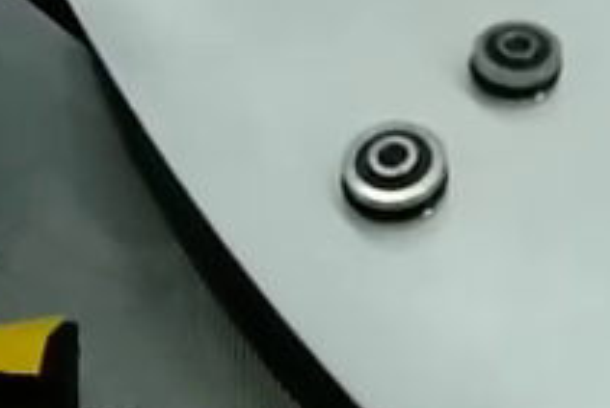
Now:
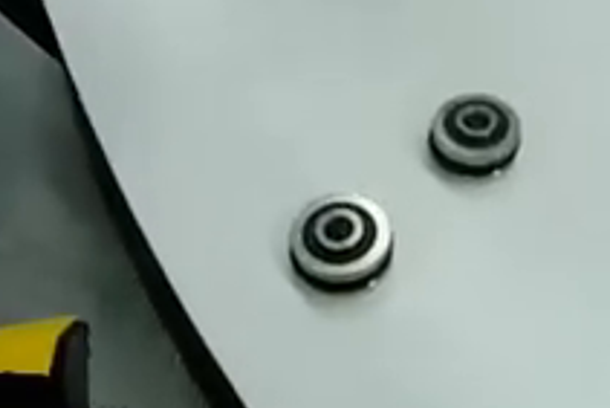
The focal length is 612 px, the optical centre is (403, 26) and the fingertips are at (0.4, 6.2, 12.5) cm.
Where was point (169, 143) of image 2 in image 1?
[202, 96]
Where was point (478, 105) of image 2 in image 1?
[518, 30]
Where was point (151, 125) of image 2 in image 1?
[181, 85]
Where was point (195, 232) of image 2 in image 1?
[237, 177]
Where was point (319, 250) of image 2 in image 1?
[373, 178]
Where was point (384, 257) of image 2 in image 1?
[439, 182]
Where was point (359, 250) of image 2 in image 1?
[414, 176]
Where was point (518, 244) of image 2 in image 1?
[563, 172]
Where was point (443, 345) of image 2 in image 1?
[495, 283]
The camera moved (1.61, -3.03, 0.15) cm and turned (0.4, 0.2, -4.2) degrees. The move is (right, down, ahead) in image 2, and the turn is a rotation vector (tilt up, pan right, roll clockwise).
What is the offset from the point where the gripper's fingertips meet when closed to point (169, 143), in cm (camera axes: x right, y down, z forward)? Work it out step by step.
Same point in image 1: (202, 96)
Lens distortion: too large to triangulate
Depth ≈ 30.3 cm
Right of the camera ≈ -12.4 cm
Down from the camera ≈ 6.2 cm
From the fingertips = (right, down, depth) − fingertips = (-12.4, 6.2, 30.3) − (0.4, 6.2, 12.5) = (-12.8, 0.0, 17.8) cm
If I closed now, would that point be between the fingertips? no
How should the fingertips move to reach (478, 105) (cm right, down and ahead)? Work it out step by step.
Same point in image 1: (518, 30)
Lens distortion: small
With the camera's turn undone = (518, 30) rotated by (-0.4, -0.2, 4.2) degrees = (515, 43)
Parallax in y = 43 − 105 = -62 px
Pixels from centre = 43 − 26 = 17 px
Depth = (focal length × move down − pixels from centre × move ahead) / parallax = (612 × (-3.03) − 17 × 0.15) / (-62) = (-1854.36 − 2.55) / (-62) = -1856.91 / (-62) = 30.0 cm
Right of the camera = (x − centre x) × depth / focal length = (478 − 403) × 30.0 / 612 = 3.7 cm
Down from the camera = (y − centre y) × depth / focal length = (105 − 26) × 30.0 / 612 = 3.9 cm
From the fingertips = (right, down, depth) − fingertips = (3.7, 3.9, 30.0) − (0.4, 6.2, 12.5) = (3.3, -2.3, 17.5) cm
If I closed now, would that point be between the fingertips? no
